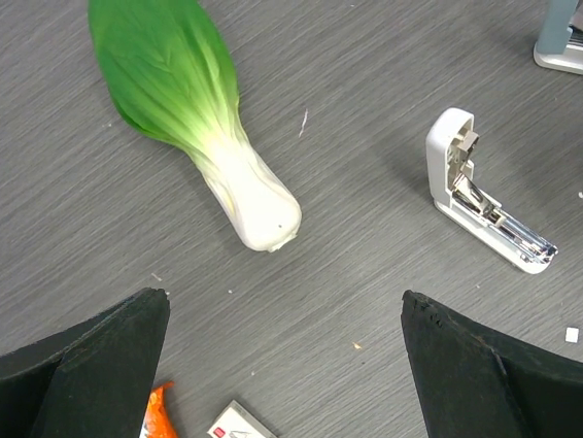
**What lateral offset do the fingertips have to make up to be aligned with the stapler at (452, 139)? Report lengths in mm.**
right 97mm

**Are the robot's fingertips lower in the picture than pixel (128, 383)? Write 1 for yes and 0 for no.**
0

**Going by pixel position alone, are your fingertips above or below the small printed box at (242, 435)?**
above

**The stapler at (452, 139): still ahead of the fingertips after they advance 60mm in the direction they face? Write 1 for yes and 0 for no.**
1

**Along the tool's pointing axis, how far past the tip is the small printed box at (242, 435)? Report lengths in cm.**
1.2cm

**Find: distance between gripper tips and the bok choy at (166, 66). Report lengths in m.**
0.229m

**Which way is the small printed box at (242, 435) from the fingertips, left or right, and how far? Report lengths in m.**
left 0.037m

